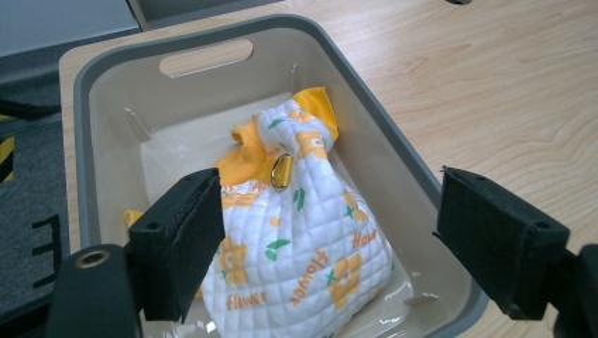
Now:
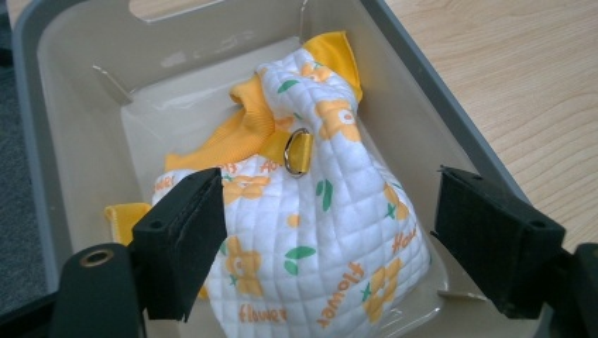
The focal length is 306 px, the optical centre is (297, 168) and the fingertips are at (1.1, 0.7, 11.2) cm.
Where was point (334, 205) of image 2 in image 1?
[305, 205]
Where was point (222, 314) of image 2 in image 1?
[212, 306]
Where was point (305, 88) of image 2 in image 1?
[289, 124]
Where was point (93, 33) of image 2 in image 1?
[130, 83]
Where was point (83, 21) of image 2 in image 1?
[124, 75]
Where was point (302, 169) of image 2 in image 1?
[284, 184]
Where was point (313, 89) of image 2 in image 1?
[295, 124]
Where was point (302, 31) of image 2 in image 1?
[293, 88]
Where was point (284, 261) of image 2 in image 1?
[265, 250]
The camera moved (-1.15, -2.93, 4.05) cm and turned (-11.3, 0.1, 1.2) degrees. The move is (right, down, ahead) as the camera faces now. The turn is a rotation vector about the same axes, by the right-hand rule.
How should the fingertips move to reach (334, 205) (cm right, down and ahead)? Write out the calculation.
In image 1: (305, 205)
Lens distortion: small
With the camera's turn undone = (305, 205) rotated by (11.3, -0.1, -1.2) degrees = (305, 144)
Parallax in y = 144 − 205 = -61 px
Pixels from centre = 144 − 168 = -24 px
Depth = (focal length × move down − pixels from centre × move ahead) ÷ parallax = (306 × (-2.93) − (-24) × 4.05) ÷ (-61) = (-896.58 − (-97.2)) ÷ (-61) = -799.38 ÷ (-61) = 13.1 cm
Right of the camera = (x − centre x) × depth ÷ focal length = (334 − 297) × 13.1 ÷ 306 = 1.6 cm
Down from the camera = (y − centre y) × depth ÷ focal length = (205 − 168) × 13.1 ÷ 306 = 1.6 cm
From the fingertips = (right, down, depth) − fingertips = (1.6, 1.6, 13.1) − (1.1, 0.7, 11.2) = (0.5, 0.9, 1.9) cm
If I closed now, would that point be between the fingertips? maybe
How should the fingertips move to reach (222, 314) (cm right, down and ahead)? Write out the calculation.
In image 1: (212, 306)
Lens distortion: small
With the camera's turn undone = (212, 306) rotated by (11.3, -0.1, -1.2) degrees = (219, 240)
Parallax in y = 240 − 314 = -74 px
Pixels from centre = 240 − 168 = 72 px
Depth = (focal length × move down − pixels from centre × move ahead) ÷ parallax = (306 × (-2.93) − 72 × 4.05) ÷ (-74) = (-896.58 − 291.6) ÷ (-74) = -1188.18 ÷ (-74) = 16.1 cm
Right of the camera = (x − centre x) × depth ÷ focal length = (222 − 297) × 16.1 ÷ 306 = -3.9 cm
Down from the camera = (y − centre y) × depth ÷ focal length = (314 − 168) × 16.1 ÷ 306 = 7.7 cm
From the fingertips = (right, down, depth) − fingertips = (-3.9, 7.7, 16.1) − (1.1, 0.7, 11.2) = (-5.0, 7.0, 4.9) cm
If I closed now, would that point be between the fingertips? no
